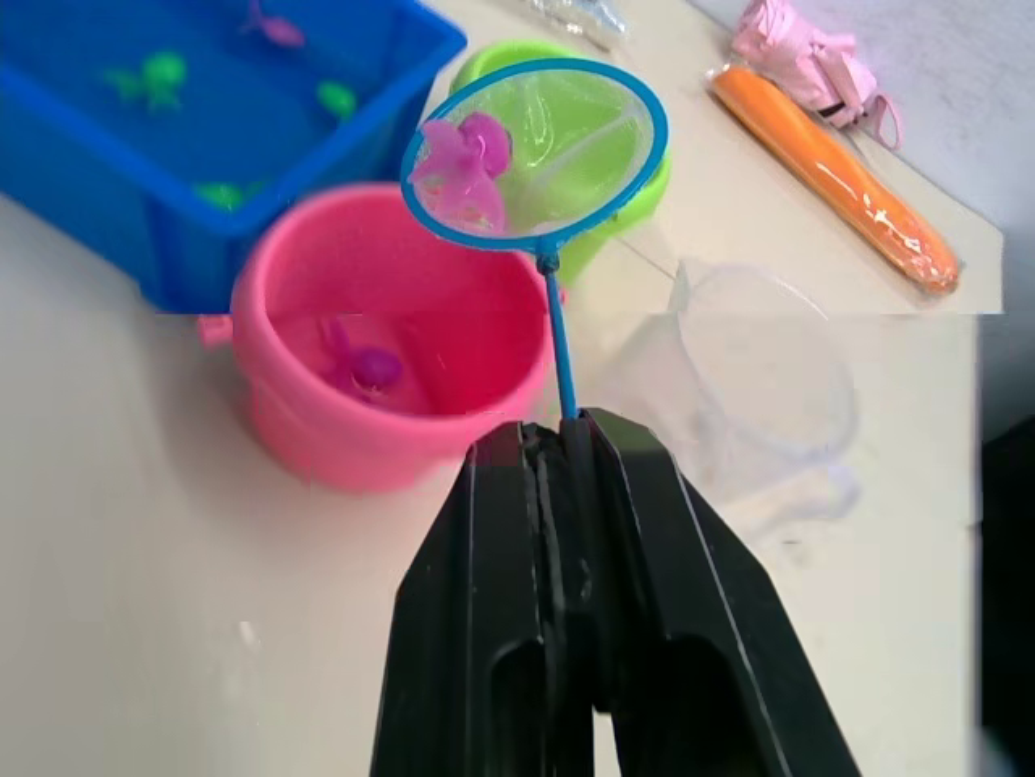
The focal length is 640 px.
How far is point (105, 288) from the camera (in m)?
0.254
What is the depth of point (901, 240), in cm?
57.6
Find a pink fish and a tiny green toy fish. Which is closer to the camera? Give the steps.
Pink fish: at (282, 33), depth: about 36.0 cm
Tiny green toy fish: at (159, 80), depth: about 31.3 cm
Comparison: 31.3 < 36.0
Closer to the camera: tiny green toy fish
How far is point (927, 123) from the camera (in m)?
0.677
